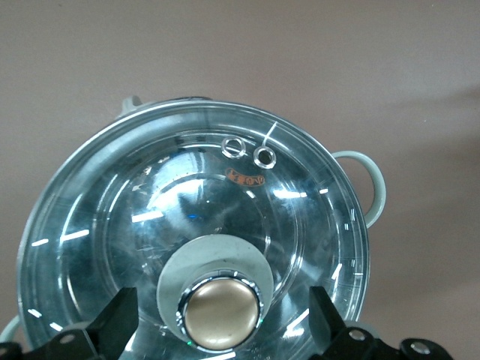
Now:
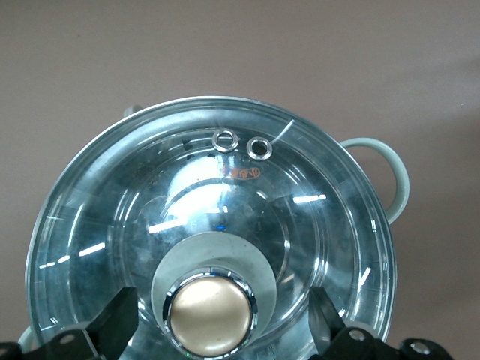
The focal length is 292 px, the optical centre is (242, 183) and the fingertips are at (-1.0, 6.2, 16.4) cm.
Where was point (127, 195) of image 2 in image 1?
[113, 185]
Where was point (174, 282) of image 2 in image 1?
[185, 283]
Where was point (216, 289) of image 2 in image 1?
[228, 290]
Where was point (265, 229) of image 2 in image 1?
[248, 225]
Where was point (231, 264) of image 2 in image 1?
[235, 265]
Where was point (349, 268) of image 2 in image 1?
[326, 264]
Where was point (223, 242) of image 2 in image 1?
[229, 245]
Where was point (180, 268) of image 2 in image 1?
[187, 267]
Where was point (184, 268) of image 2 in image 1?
[191, 267]
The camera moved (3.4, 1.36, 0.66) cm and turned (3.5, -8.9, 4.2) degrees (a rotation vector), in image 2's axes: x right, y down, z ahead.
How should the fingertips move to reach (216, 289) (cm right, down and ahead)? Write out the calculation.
Match in image 1: (228, 290)
Lens distortion: small
With the camera's turn undone = (228, 290) rotated by (-3.5, 8.9, -4.2) degrees = (283, 311)
Disparity in x = 283 - 216 = 67 px
Pixels from centre = 283 - 242 = 41 px
Depth = (focal length · move right - pixels from centre · move ahead) / disparity = (292 · 3.4 - 41 · 0.66) / 67 = (992.8 - 27.06) / 67 = 965.74 / 67 = 14.4 cm
Right of the camera = (x - centre x) · depth / focal length = (216 - 242) · 14.4 / 292 = -1.3 cm
Down from the camera = (y - centre y) · depth / focal length = (289 - 183) · 14.4 / 292 = 5.2 cm
From the fingertips = (right, down, depth) - fingertips = (-1.3, 5.2, 14.4) - (-1.0, 6.2, 16.4) = (-0.3, -1.0, -2.0) cm
Between the fingers? maybe
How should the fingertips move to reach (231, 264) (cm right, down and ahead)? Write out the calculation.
Match in image 1: (235, 265)
Lens distortion: small
With the camera's turn undone = (235, 265) rotated by (-3.5, 8.9, -4.2) degrees = (288, 284)
Disparity in x = 288 - 231 = 57 px
Pixels from centre = 288 - 242 = 46 px
Depth = (focal length · move right - pixels from centre · move ahead) / disparity = (292 · 3.4 - 46 · 0.66) / 57 = (992.8 - 30.36) / 57 = 962.44 / 57 = 16.9 cm
Right of the camera = (x - centre x) · depth / focal length = (231 - 242) · 16.9 / 292 = -0.6 cm
Down from the camera = (y - centre y) · depth / focal length = (264 - 183) · 16.9 / 292 = 4.7 cm
From the fingertips = (right, down, depth) - fingertips = (-0.6, 4.7, 16.9) - (-1.0, 6.2, 16.4) = (0.4, -1.5, 0.5) cm
Between the fingers? maybe
